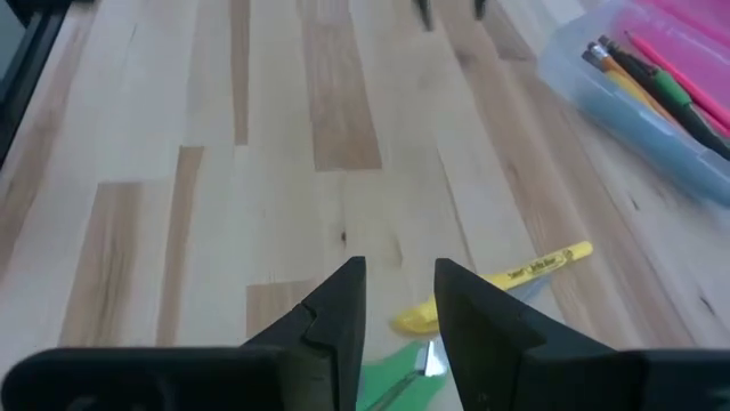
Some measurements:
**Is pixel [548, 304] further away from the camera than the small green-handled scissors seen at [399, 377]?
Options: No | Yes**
Yes

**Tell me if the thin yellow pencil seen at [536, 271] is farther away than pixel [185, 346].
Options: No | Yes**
Yes

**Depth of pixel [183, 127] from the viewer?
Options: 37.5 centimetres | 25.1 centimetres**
25.1 centimetres

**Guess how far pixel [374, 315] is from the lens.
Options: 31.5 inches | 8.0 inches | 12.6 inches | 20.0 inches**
8.0 inches

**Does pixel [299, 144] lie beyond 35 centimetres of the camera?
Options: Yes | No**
No

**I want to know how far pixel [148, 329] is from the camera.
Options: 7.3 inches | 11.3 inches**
7.3 inches

